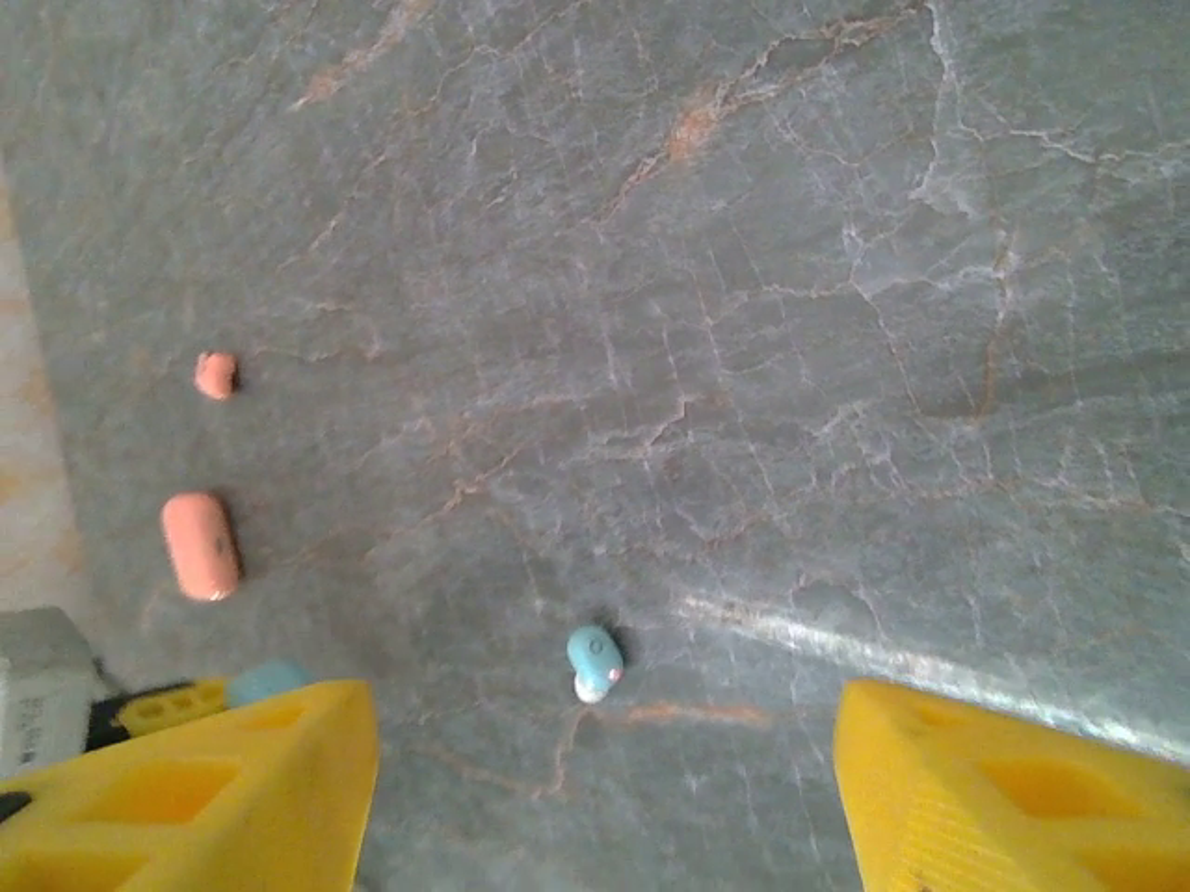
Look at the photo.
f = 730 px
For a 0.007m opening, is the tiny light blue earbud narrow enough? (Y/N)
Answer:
N.
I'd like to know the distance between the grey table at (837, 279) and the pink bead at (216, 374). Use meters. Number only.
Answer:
0.301
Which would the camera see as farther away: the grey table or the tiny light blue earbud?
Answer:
tiny light blue earbud
